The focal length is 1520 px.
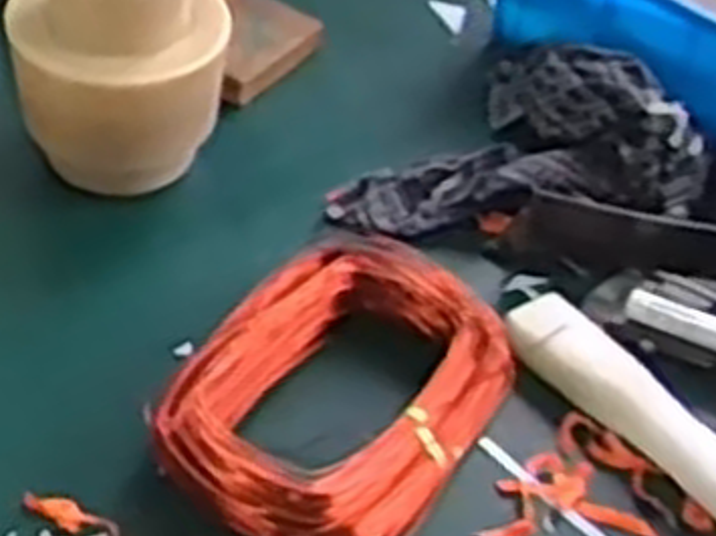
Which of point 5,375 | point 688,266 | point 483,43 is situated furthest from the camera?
point 483,43

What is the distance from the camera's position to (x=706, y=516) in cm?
69.7

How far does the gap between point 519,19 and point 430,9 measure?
0.071m

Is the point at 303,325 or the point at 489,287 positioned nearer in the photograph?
the point at 303,325

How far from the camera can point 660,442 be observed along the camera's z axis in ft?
2.340

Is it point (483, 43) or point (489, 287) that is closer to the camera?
point (489, 287)

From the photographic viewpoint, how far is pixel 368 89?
0.968 metres

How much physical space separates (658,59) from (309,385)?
0.319m

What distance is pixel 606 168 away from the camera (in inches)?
33.38

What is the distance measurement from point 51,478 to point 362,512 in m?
0.146

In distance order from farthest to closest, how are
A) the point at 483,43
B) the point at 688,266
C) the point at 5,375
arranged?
the point at 483,43 → the point at 688,266 → the point at 5,375

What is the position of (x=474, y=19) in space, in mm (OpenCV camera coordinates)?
(74, -158, 983)

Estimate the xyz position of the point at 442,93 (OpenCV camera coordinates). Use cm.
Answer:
(5.1, -10.6, 93.7)

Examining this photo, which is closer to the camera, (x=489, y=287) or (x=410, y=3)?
(x=489, y=287)

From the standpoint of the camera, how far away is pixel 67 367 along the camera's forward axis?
2.413ft

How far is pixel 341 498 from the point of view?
0.651 metres

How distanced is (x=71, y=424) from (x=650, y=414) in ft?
0.894

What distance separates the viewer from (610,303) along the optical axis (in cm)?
80.1

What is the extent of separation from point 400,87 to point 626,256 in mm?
209

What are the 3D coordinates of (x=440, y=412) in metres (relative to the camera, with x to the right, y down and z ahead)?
(0.038, 0.066, 0.696)

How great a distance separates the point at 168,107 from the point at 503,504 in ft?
0.879

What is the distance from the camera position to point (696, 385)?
0.766 m

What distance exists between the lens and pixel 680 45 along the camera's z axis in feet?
2.953
